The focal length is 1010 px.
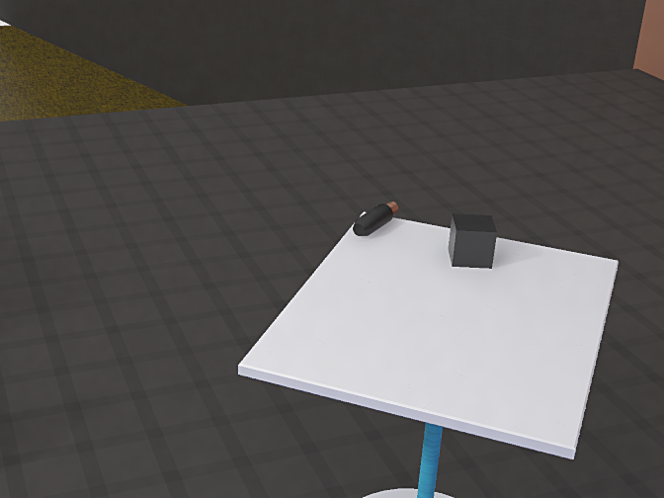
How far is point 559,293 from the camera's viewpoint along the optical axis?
0.669m

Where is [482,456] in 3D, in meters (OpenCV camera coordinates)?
(0.125, 0.172, 0.846)

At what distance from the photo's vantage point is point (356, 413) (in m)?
0.890

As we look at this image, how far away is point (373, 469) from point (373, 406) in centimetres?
28.4

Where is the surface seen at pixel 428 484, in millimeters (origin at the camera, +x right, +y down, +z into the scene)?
(66, 162, 702)

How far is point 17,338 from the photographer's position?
0.967 m

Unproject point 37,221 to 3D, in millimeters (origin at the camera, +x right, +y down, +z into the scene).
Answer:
(-352, -32, 1199)

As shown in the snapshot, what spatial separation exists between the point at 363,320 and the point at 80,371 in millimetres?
396

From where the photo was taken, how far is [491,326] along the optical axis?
627 millimetres

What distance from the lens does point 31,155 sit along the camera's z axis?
4.541 feet

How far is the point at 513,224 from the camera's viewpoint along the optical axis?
1.263 metres

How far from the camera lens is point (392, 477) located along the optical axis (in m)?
0.815

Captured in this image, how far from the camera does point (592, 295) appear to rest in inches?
26.36

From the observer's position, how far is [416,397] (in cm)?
55.4
